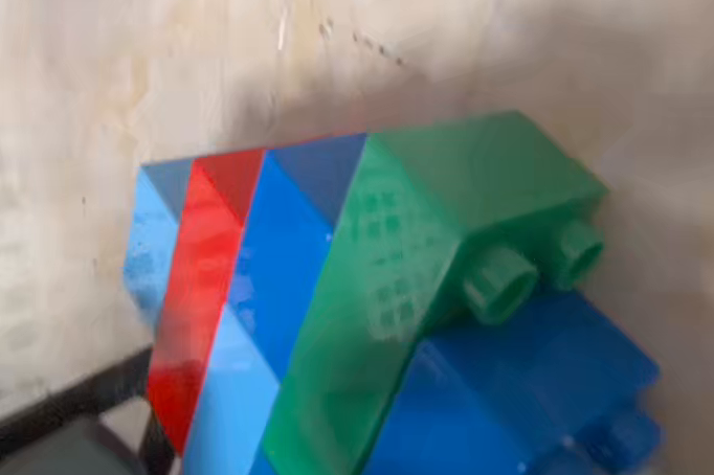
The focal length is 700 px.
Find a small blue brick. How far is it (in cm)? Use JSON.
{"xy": [160, 180], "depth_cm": 15.2}
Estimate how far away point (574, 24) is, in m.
0.103
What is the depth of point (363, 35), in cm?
13.8
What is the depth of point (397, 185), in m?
0.092
